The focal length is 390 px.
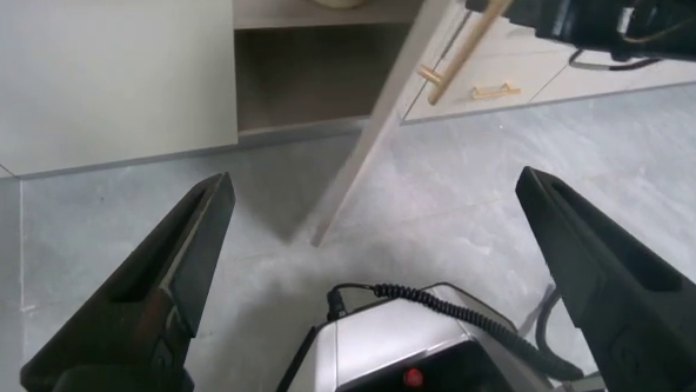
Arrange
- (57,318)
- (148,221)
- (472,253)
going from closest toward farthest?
(57,318)
(148,221)
(472,253)

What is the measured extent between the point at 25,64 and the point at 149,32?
0.147m

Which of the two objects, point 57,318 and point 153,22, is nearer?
point 153,22

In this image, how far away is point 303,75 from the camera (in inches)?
32.28

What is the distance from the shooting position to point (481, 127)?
3.686ft

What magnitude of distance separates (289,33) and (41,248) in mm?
645

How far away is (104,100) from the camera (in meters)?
0.545

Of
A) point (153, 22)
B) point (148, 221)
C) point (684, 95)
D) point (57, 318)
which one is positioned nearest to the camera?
point (153, 22)

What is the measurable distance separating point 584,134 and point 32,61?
1.387 meters

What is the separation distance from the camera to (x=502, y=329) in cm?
59.0

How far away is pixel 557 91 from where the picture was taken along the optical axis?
1061 millimetres

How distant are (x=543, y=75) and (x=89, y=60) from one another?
0.928 m

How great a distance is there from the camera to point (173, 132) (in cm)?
66.4

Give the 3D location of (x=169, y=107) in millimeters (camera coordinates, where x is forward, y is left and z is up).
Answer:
(602, 277, 137)

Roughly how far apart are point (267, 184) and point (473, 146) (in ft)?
1.935

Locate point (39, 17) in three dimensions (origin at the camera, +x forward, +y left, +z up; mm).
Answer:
(409, 327, 189)

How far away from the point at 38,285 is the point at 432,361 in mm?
683

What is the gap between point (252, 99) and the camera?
2.500 feet

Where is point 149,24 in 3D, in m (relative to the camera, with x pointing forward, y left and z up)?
(0.457, 0.235, 0.203)

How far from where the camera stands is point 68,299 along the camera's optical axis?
673 mm

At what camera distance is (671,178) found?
125.6cm

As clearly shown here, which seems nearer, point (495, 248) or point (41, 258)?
point (41, 258)

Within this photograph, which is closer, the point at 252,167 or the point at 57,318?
the point at 57,318
